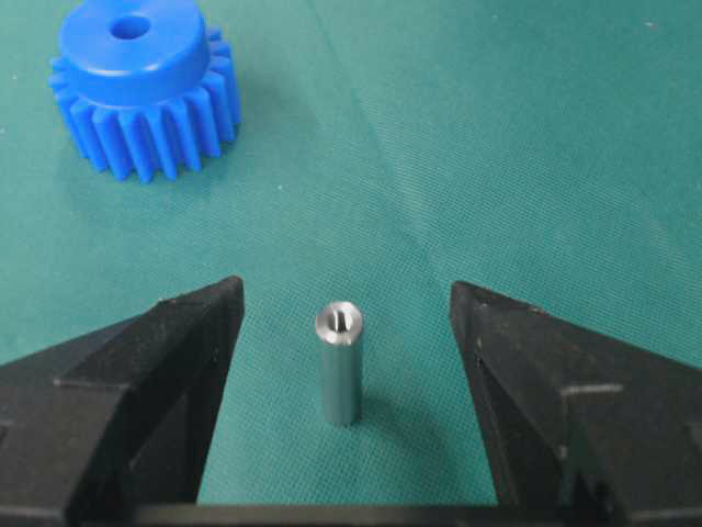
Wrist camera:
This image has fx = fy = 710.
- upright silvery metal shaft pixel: [337, 365]
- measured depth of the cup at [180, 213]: not visible
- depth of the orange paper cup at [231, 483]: no orange paper cup visible
